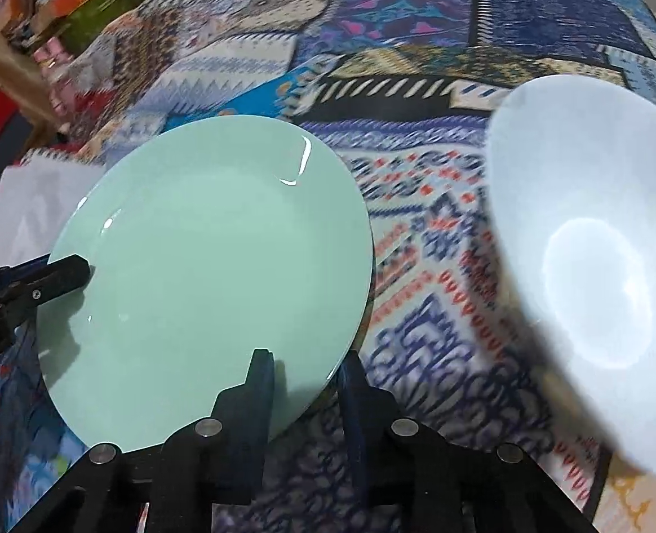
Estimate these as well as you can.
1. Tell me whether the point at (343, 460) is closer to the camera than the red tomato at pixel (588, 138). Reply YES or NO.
can't see any red tomato
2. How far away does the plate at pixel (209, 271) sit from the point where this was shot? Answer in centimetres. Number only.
14.8
